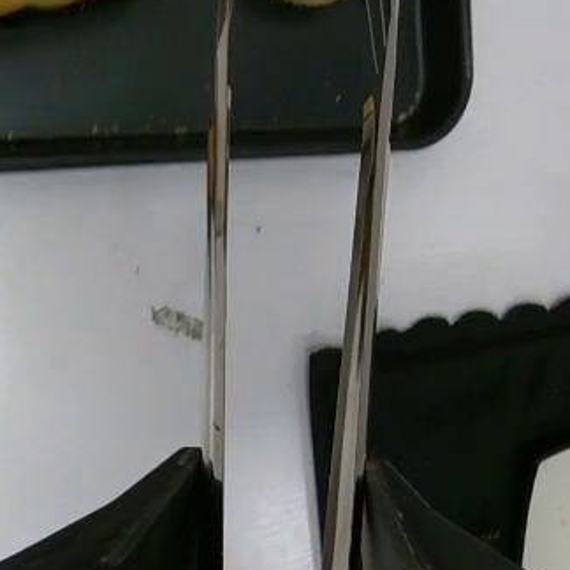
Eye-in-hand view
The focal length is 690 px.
Q1. With the gripper at the image centre, which of its sides is less likely to bump the black tray at [99, 80], left or right?
A) left B) right
A1. B

Q2. If the centre marker had to be moved to sit on the black tray at [99, 80], should the marker go left or right?
A) right B) left
A2. B

